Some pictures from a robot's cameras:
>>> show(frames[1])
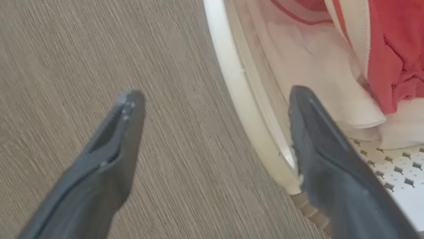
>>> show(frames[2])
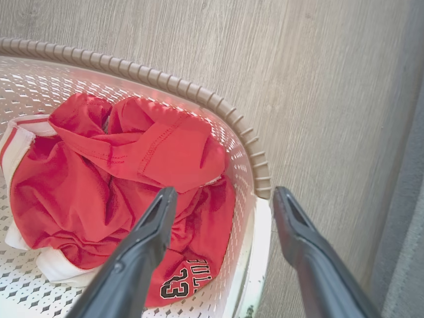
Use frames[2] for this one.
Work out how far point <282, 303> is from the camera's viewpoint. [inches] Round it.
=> The depth is 12 inches.
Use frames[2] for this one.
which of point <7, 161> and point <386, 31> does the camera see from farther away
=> Point <386, 31> is the more distant one.
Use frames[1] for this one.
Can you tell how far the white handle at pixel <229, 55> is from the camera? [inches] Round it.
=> The camera is 6 inches from the white handle at pixel <229, 55>.
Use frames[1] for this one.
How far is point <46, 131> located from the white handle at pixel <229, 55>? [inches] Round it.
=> Close to 11 inches.
